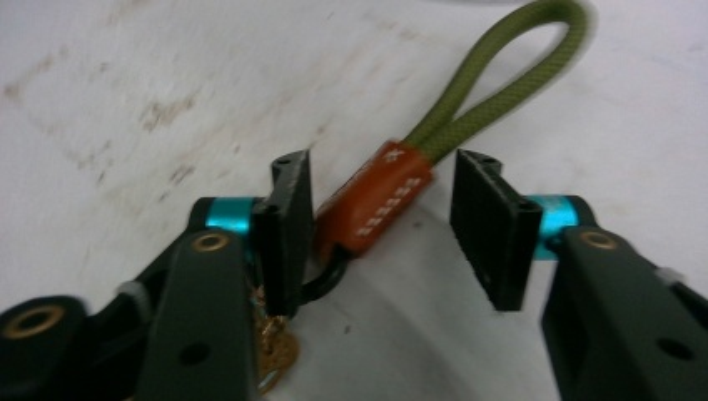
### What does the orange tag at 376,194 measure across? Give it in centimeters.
Maybe 1.6 cm.

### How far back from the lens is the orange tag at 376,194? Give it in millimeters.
Depth: 101 mm.

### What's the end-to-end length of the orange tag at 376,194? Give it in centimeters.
4.0 cm, roughly.

